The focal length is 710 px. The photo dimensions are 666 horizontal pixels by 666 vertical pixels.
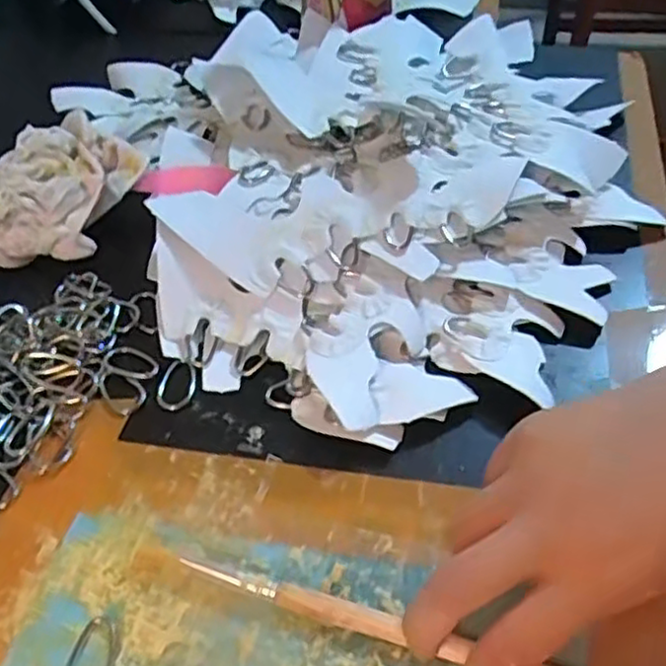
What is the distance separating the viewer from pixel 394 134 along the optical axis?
442 mm

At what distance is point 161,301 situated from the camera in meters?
0.412

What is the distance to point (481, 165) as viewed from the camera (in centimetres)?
42.9

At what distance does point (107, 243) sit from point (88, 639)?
0.820 feet

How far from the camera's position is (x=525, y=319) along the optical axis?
0.404m

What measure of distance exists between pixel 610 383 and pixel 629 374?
0.013 meters

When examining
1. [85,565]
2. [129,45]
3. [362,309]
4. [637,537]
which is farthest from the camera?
[129,45]

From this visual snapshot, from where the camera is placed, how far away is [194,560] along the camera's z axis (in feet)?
1.077

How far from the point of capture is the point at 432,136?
1.438 feet

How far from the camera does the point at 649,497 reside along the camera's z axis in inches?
9.70

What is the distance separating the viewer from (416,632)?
268 mm

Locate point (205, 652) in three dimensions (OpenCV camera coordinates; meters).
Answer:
(-0.054, 0.135, 0.303)

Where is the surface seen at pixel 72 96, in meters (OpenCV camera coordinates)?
(-0.199, -0.181, 0.541)

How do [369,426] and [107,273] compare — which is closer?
[369,426]

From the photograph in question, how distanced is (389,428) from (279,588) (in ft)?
0.318

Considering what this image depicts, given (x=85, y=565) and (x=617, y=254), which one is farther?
(x=617, y=254)

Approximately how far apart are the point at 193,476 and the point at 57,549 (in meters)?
0.071

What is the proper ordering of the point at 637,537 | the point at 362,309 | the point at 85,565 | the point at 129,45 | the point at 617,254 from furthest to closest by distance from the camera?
the point at 129,45
the point at 617,254
the point at 362,309
the point at 85,565
the point at 637,537

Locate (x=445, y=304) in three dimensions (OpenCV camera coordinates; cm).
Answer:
(6.5, -1.7, 40.9)

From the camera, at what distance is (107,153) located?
0.470 metres

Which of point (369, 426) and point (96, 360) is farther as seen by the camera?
point (96, 360)

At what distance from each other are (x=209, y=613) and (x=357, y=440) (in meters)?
0.106

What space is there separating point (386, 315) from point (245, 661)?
7.36 inches
